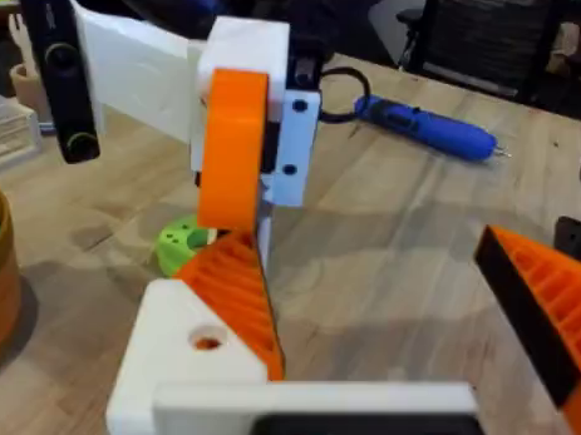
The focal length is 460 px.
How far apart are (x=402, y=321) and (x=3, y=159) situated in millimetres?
437

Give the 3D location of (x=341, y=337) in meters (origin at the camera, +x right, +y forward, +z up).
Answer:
(0.041, 0.365, -0.096)

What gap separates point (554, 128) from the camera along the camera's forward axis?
0.805 metres

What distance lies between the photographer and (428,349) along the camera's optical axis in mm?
370

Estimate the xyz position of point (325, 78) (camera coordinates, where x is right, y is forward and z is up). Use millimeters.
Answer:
(64, 848, 256)

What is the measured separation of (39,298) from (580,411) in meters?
0.356

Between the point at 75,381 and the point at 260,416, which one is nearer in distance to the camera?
the point at 260,416

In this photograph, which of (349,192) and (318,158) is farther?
(318,158)

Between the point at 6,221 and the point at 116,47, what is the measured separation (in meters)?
0.124

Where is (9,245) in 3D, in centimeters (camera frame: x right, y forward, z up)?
(-17.3, 27.1, -1.7)

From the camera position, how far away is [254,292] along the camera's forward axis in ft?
0.432

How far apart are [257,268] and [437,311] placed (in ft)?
0.999

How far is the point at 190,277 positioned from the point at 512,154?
0.670m

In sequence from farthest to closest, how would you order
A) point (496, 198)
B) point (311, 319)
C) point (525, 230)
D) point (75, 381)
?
1. point (496, 198)
2. point (525, 230)
3. point (311, 319)
4. point (75, 381)

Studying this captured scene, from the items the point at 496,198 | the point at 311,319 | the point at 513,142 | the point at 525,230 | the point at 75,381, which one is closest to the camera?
the point at 75,381

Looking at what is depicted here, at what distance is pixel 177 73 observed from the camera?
247 mm

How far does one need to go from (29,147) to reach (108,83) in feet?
0.928

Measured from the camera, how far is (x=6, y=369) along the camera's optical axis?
29.6 centimetres

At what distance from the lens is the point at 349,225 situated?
1.610 feet

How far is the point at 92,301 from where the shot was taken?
354 millimetres

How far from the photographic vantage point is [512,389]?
1.153 feet

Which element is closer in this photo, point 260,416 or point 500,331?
point 260,416

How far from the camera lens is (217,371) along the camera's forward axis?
97 mm
